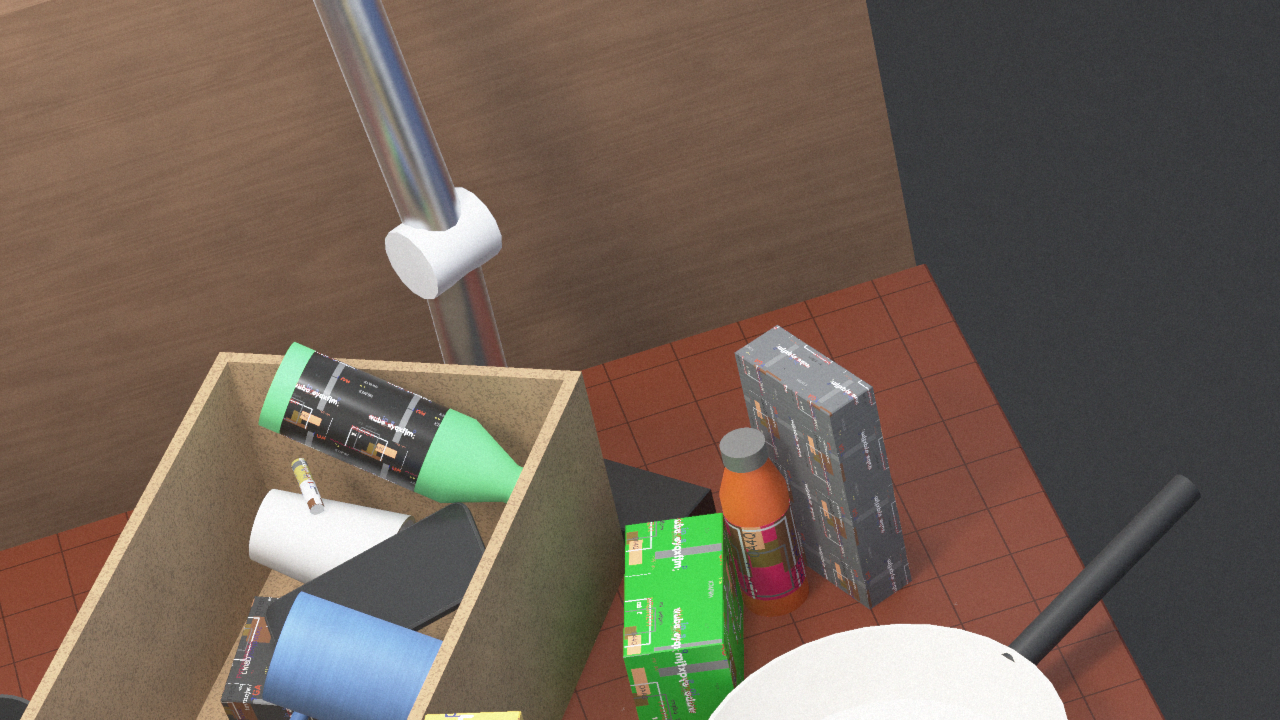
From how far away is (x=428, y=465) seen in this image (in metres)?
3.209

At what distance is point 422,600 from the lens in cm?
320.0

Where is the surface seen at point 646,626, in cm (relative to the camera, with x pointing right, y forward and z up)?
(0.4, 316.4, -17.1)

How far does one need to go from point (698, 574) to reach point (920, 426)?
0.270 m

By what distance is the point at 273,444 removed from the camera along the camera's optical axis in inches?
131.90

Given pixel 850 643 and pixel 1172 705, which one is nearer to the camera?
pixel 850 643

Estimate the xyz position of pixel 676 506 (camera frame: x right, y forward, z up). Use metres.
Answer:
(0.025, 3.326, -0.099)

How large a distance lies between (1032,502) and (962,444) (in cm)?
8.3

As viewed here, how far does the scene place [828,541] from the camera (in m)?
3.255

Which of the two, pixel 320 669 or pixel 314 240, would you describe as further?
pixel 314 240

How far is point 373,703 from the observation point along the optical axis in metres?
3.085

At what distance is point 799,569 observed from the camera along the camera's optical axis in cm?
326.1

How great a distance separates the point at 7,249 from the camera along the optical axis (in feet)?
11.292

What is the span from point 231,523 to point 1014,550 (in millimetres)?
527

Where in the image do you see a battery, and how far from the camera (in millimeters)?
[308, 486], 3266 millimeters

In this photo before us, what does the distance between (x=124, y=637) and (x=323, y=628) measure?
0.529 ft

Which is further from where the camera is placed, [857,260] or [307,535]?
[857,260]

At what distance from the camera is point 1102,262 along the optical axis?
4.818 metres
